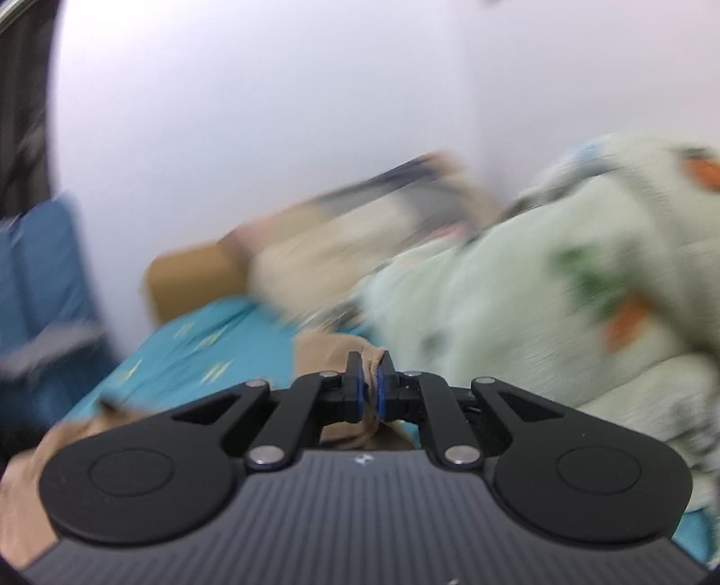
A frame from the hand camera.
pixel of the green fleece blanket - (562,288)
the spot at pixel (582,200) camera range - 7.6 in
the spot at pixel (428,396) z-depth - 3.2 in
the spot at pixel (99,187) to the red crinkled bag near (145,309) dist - not in frame
